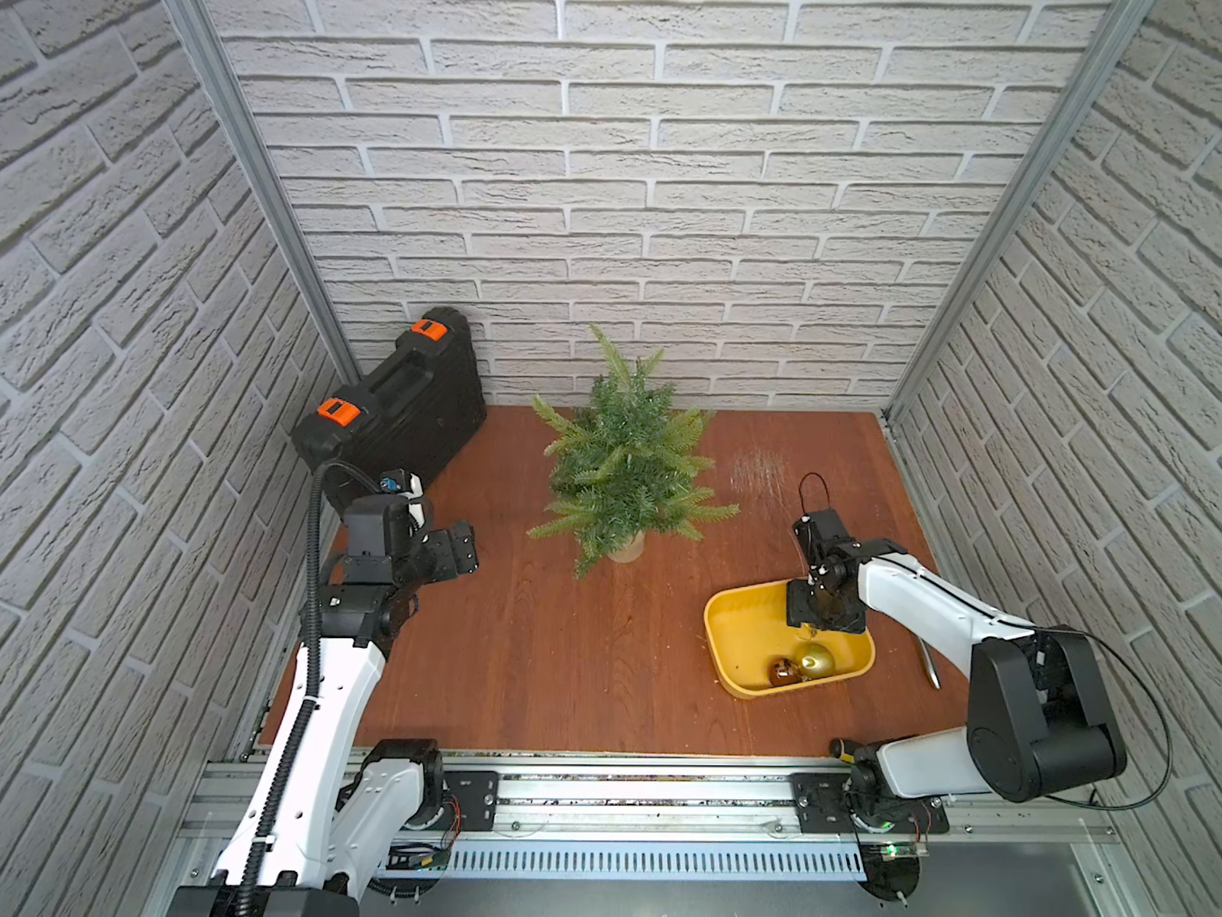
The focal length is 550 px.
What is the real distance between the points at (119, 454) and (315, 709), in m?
0.411
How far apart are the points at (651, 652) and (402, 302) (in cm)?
79.0
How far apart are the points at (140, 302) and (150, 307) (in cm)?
1.3
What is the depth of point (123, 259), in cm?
62.2
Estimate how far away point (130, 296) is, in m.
0.632
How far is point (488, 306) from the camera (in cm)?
107.8
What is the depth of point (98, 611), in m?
0.601
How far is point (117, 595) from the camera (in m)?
0.626
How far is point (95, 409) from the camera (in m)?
0.589
